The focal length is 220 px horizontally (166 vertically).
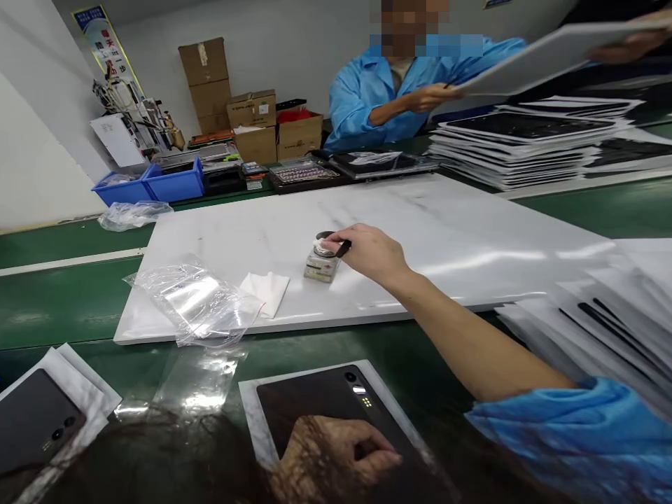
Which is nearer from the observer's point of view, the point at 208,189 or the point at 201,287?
the point at 201,287

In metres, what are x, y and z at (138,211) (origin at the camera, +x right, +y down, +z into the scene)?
(-0.603, -0.179, 0.543)

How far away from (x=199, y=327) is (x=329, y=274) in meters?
0.265

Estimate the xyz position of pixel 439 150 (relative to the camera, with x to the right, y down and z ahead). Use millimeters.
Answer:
(308, -452, 985)

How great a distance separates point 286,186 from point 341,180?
16.5 cm

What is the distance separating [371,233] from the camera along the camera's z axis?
14.58 inches

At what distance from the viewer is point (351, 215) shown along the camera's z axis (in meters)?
0.686

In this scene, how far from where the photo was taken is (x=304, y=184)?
0.773 meters

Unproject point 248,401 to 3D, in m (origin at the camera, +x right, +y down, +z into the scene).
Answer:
(-0.116, 0.292, 0.317)

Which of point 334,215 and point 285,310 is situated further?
point 334,215

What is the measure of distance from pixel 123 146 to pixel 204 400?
1.096 m

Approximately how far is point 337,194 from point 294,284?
0.443 metres

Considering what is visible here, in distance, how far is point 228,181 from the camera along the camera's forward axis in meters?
0.811

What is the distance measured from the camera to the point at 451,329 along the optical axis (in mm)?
324

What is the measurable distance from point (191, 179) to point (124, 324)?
2.260 ft

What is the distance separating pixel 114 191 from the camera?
0.553m

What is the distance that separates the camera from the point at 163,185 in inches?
25.08

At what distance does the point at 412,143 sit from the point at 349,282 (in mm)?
1200

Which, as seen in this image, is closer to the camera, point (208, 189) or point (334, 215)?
point (334, 215)

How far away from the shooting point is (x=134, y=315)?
1.036 ft

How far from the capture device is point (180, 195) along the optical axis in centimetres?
69.3
